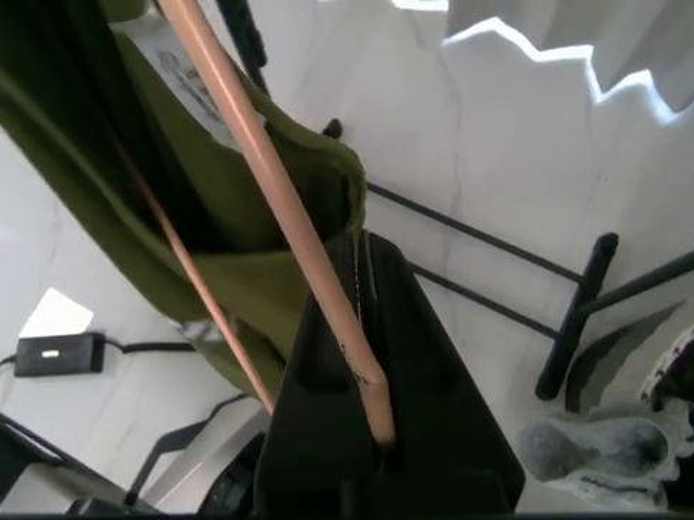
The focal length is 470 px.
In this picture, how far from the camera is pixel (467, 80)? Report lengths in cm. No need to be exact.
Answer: 128cm
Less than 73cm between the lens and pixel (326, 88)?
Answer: No
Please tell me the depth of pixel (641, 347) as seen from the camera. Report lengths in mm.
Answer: 728mm
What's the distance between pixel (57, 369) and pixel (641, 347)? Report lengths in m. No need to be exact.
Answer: 1.22m
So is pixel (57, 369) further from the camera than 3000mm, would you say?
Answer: No
